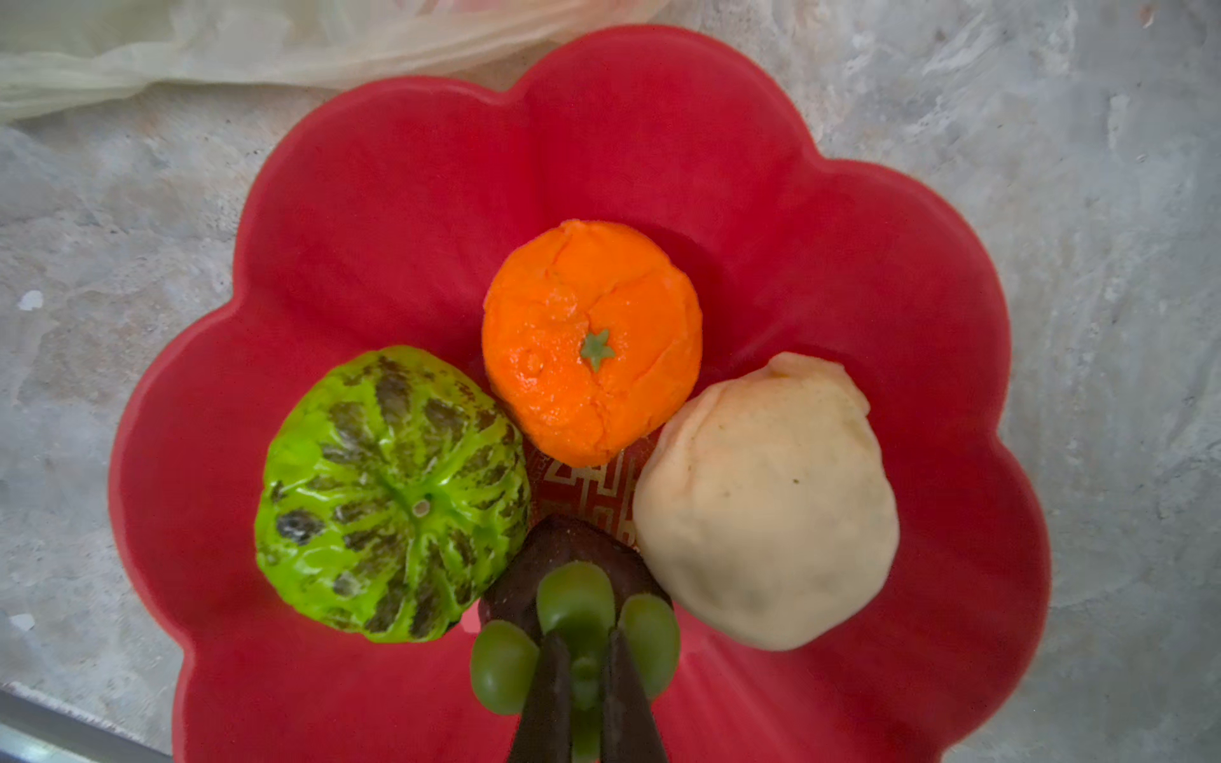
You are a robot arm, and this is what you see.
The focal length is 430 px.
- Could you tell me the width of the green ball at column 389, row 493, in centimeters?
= 6.4
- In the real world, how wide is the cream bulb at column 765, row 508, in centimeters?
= 6.8
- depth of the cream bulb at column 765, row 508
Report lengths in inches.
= 4.3
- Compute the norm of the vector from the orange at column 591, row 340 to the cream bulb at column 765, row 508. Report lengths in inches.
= 2.4
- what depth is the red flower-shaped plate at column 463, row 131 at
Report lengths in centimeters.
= 11.8
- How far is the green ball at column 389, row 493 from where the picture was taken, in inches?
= 4.0
